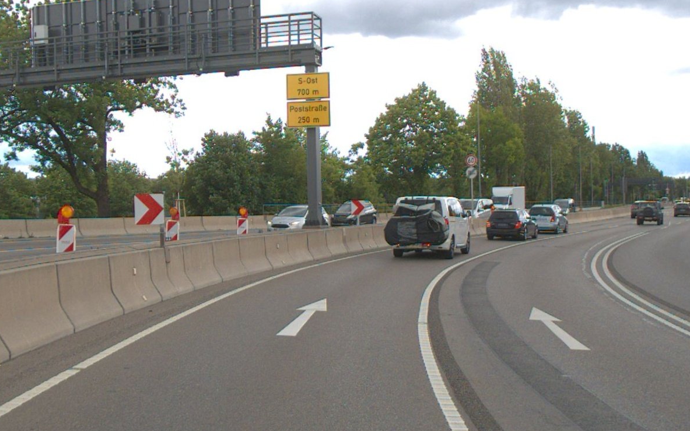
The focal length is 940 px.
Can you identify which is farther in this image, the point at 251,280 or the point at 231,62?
the point at 231,62

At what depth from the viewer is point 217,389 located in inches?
319

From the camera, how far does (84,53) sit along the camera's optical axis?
33367 millimetres

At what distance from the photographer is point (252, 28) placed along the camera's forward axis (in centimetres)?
3168

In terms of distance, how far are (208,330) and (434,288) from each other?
26.5ft

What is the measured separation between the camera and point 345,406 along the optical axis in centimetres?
750

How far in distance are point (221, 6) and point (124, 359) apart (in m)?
24.3

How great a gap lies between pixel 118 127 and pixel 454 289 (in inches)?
1530

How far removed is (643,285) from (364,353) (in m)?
12.4

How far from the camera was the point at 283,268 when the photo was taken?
23.2 metres

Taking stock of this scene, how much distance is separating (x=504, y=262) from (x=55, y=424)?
22661 mm

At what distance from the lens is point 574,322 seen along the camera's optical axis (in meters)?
14.2

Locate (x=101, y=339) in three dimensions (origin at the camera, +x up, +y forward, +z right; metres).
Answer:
(-1.38, 10.74, -2.82)

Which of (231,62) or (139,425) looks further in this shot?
(231,62)

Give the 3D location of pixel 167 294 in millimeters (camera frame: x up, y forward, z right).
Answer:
(-1236, 15319, -2926)

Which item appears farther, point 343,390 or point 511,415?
point 343,390

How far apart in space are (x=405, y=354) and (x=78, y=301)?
13.7ft

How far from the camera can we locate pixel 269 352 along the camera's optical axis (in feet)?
33.9

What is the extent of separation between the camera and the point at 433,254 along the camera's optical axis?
31.0 meters

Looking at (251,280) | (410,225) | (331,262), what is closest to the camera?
(251,280)

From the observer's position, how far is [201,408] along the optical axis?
24.3ft

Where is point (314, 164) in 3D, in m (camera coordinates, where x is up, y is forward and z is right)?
(3.59, 69.18, -2.24)

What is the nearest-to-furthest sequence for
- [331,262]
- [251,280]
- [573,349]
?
1. [573,349]
2. [251,280]
3. [331,262]
